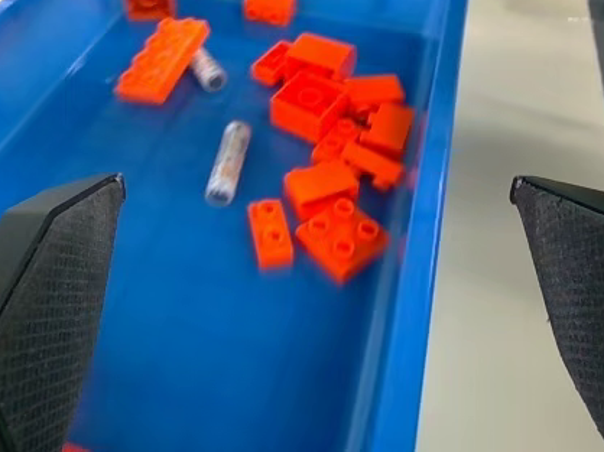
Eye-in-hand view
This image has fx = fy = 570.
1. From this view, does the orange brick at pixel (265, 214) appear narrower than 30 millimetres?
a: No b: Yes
b
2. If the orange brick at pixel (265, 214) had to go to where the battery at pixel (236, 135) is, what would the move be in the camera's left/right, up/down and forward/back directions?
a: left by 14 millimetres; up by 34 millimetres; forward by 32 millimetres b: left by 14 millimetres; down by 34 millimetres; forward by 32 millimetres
a
